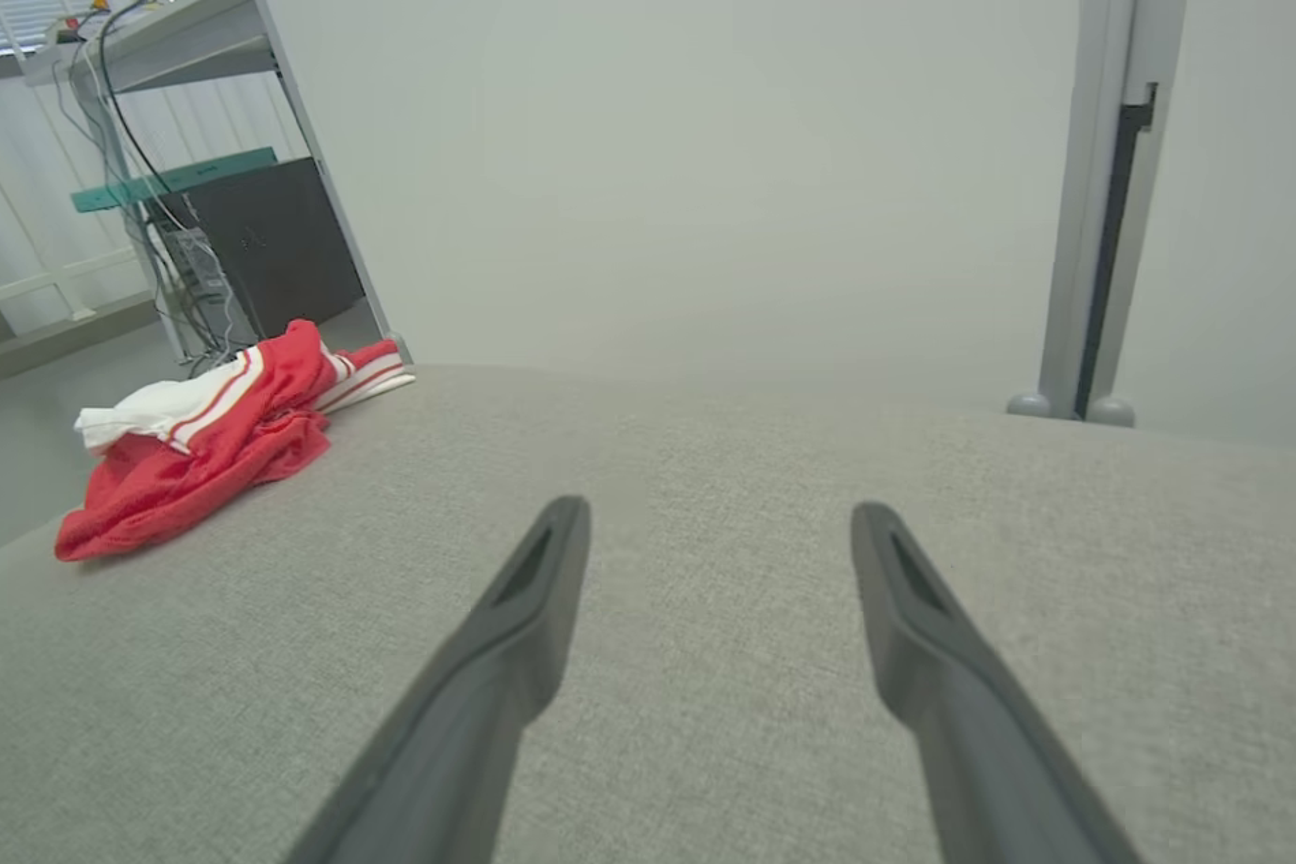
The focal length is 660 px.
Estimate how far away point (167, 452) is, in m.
0.374
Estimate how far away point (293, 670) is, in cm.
25.3
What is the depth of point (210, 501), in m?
0.369
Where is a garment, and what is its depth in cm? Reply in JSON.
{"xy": [201, 436], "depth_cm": 38.2}
